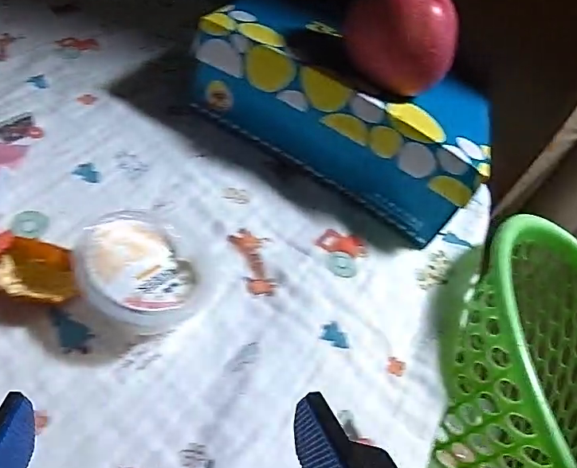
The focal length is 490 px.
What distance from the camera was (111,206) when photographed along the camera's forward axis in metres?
0.28

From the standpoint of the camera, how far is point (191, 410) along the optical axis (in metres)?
0.22

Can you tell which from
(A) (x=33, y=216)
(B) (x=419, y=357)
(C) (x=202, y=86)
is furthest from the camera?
(C) (x=202, y=86)

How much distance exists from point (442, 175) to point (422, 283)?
0.08 m

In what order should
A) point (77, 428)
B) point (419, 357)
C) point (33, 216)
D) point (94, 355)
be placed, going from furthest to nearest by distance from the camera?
point (419, 357) → point (33, 216) → point (94, 355) → point (77, 428)

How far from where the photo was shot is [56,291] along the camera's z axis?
216mm

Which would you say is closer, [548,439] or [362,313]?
[548,439]

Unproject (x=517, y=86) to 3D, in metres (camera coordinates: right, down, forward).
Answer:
(0.221, -0.137, 0.411)

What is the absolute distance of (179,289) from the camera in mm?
229

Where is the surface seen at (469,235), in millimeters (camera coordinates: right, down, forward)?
(156, -1, 399)

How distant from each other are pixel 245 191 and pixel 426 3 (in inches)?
7.15

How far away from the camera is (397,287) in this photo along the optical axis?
0.33 m

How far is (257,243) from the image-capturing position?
308 millimetres

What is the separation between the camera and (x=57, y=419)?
0.620 feet

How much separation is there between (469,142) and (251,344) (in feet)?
0.68

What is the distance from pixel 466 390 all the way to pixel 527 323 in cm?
19.1

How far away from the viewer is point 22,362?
19.8 centimetres

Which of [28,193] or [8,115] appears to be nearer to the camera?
[28,193]

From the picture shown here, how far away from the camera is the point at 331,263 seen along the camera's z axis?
0.32 m

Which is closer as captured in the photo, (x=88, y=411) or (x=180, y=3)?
(x=88, y=411)

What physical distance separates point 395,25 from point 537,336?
347 mm

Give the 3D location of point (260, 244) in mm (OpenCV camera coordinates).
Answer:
(-18, 7, 308)

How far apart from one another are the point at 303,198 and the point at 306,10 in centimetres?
17.0
